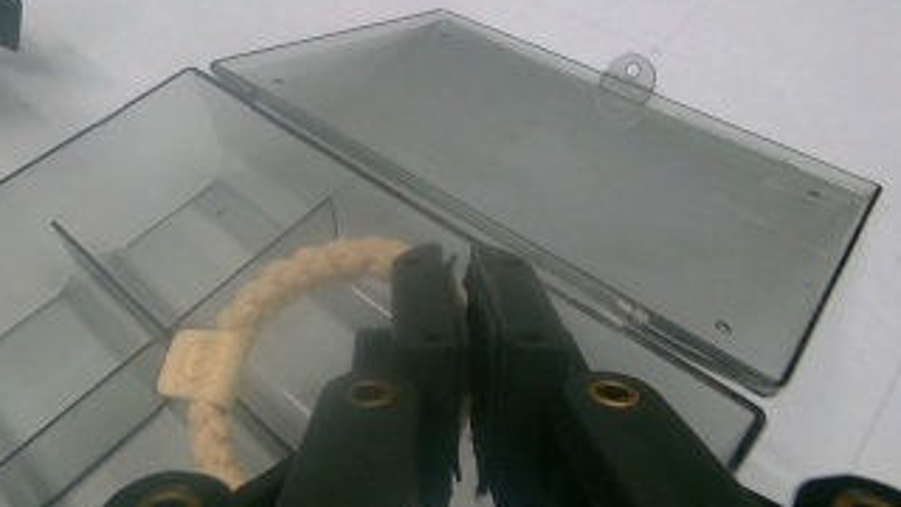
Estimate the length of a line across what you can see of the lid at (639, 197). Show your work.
True size ≈ 21.0 cm
Endpoints: (339, 35), (824, 298)
Size in the image = √((824 - 339)² + (298 - 35)²) = 552 px
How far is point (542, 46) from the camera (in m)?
0.258
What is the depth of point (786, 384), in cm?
16.2
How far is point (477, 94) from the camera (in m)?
0.241
